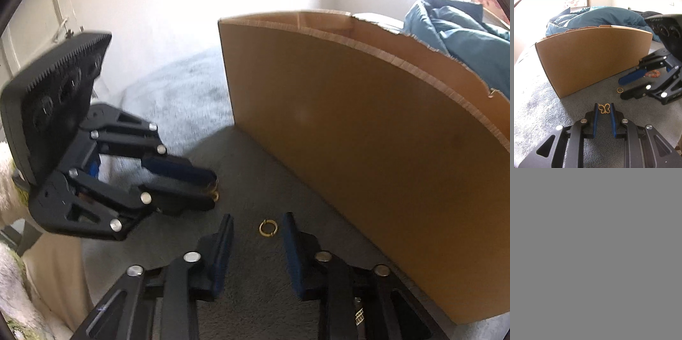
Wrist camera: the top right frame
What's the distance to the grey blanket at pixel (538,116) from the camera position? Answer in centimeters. Roughly 11.5 centimeters.
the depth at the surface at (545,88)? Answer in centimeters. Roughly 17.1 centimeters.
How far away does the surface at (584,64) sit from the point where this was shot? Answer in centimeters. Roughly 13.4 centimeters.
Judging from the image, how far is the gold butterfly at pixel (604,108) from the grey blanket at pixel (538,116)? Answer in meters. Roughly 0.132 meters.
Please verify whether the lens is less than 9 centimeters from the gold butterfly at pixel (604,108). Nope.
